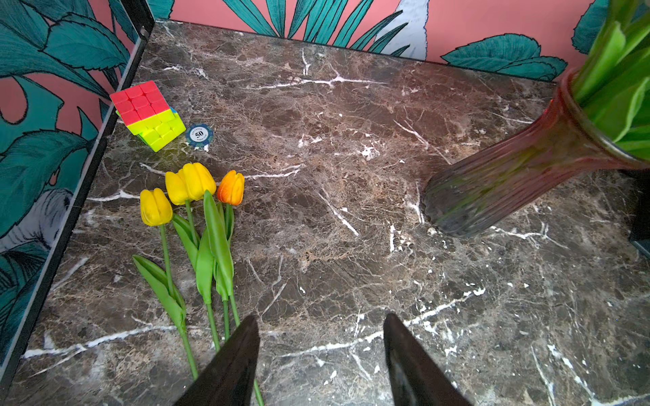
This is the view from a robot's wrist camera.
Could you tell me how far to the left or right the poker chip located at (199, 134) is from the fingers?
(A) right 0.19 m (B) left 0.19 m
B
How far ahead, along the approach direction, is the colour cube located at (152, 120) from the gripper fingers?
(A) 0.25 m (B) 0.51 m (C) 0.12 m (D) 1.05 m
A
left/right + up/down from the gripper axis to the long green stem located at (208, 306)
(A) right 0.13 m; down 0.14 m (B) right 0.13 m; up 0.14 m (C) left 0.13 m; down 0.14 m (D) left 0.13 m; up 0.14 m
C
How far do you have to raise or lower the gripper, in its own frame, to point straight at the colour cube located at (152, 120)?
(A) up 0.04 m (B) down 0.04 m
A
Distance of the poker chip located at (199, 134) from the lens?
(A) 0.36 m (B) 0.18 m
A
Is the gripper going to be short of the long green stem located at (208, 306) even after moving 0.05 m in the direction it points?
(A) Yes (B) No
A
